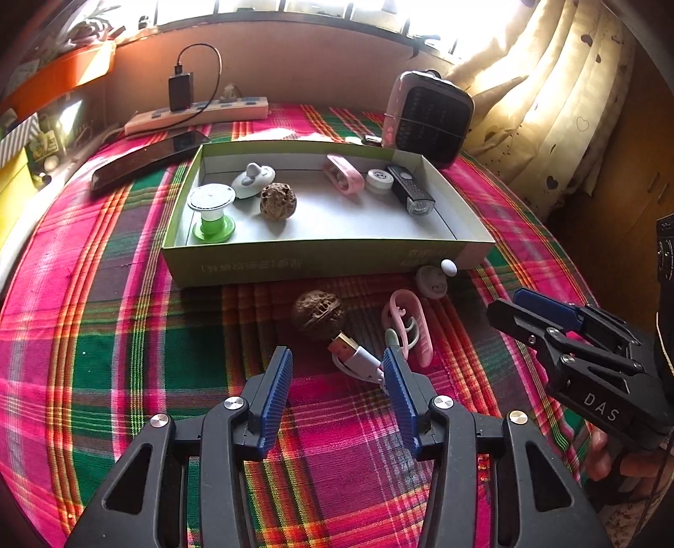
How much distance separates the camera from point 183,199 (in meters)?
0.152

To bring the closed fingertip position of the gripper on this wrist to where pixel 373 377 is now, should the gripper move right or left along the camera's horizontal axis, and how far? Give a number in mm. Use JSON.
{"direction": "right", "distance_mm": 20}

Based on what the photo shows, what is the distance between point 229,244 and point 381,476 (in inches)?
5.69

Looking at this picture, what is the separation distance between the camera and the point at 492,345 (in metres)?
0.169

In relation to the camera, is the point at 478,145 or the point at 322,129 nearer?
the point at 322,129

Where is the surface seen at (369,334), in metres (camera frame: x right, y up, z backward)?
(0.020, -0.029, -0.156)

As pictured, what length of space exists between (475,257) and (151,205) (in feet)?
0.959

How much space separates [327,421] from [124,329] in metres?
0.135

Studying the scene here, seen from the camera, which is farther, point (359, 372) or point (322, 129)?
point (322, 129)

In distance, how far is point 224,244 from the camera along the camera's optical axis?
0.415 feet

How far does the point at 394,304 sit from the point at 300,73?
546 mm

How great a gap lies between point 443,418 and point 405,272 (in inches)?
5.11

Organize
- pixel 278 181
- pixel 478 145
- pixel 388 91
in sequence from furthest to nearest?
1. pixel 478 145
2. pixel 388 91
3. pixel 278 181

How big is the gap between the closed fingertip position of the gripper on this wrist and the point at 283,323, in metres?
0.039

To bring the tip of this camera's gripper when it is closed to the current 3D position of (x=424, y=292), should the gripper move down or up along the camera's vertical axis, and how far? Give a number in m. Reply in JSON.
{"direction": "up", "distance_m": 0.031}

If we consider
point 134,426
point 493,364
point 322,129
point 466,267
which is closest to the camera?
point 134,426

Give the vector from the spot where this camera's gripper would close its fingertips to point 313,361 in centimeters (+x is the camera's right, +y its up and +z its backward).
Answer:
(-1.3, -0.6, -0.8)

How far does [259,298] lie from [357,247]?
6.7 centimetres

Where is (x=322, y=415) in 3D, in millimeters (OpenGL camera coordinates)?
(-8, -66, -121)

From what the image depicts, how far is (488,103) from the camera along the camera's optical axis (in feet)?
1.326

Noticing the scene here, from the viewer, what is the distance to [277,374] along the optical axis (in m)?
0.097

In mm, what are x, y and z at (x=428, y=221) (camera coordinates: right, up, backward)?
(90, 65, -241)

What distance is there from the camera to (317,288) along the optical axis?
0.550 feet

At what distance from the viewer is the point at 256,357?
13.3 cm

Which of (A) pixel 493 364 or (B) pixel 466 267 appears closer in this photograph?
(A) pixel 493 364

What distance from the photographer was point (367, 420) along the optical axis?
0.123 meters

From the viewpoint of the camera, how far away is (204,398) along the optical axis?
0.369 ft
